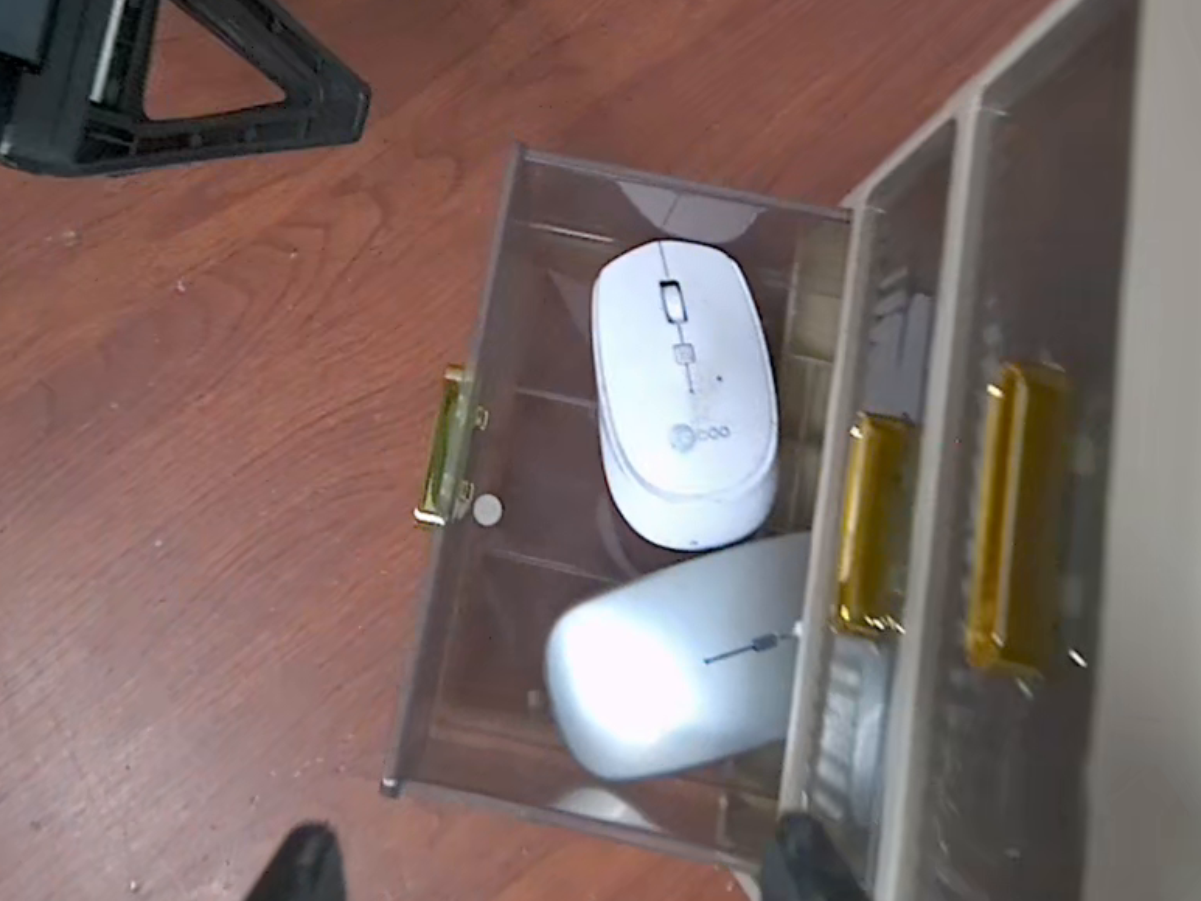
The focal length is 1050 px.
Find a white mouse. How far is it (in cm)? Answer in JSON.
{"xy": [684, 406], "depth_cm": 34.4}
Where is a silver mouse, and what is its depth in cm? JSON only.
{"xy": [675, 659], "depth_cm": 33.4}
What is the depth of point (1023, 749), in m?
0.172
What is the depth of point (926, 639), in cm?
20.9
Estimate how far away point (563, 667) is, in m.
0.342
